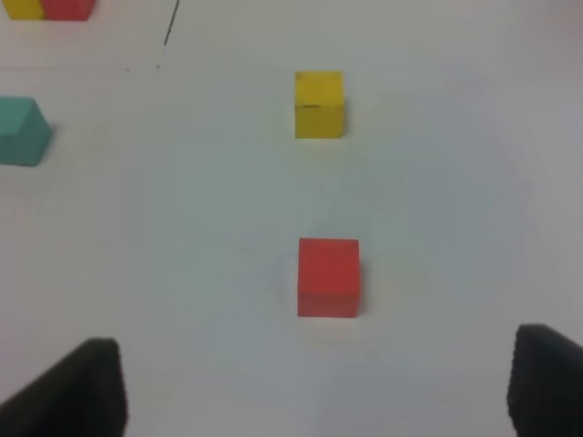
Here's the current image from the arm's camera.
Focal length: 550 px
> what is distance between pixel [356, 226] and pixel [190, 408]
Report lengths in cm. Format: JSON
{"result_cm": 17.7}
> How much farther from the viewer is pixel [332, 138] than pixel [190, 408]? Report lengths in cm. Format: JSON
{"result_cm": 13.4}
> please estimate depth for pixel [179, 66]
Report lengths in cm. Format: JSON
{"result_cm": 53.5}
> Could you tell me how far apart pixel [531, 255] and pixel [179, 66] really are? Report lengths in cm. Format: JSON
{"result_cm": 35.5}
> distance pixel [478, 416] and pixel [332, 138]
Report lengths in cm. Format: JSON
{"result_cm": 24.7}
